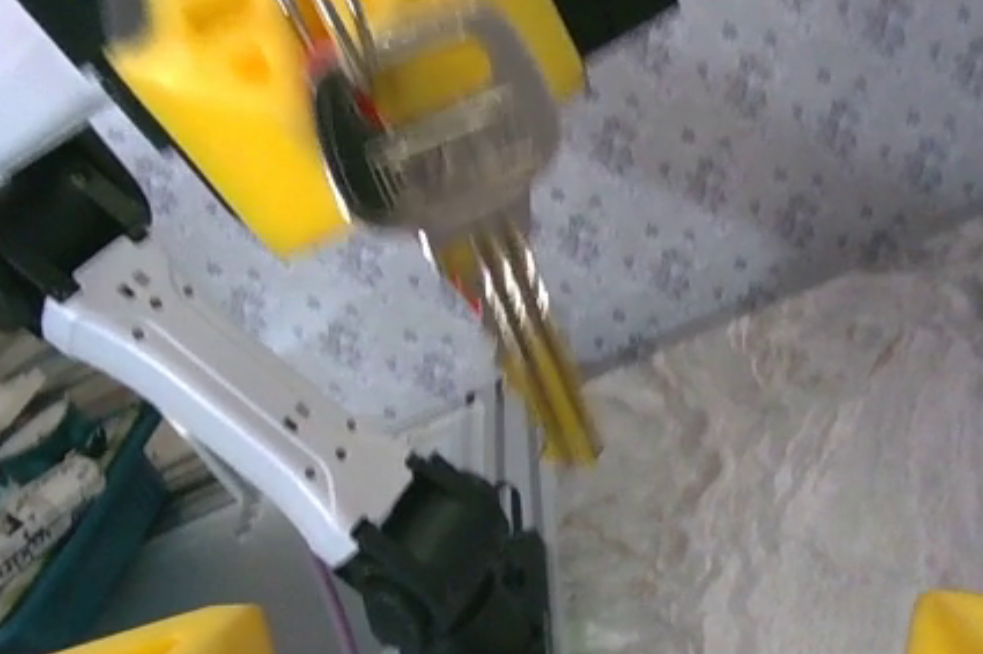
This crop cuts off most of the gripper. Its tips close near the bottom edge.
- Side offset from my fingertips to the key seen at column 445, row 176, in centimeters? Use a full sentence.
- To be in line with the key seen at column 445, row 176, the fingertips should slide 1.6 cm left.
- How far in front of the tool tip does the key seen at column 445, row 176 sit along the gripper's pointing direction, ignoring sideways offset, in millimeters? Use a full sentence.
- Looking down the gripper's axis, the fingertips are behind the key seen at column 445, row 176 by 26 mm.
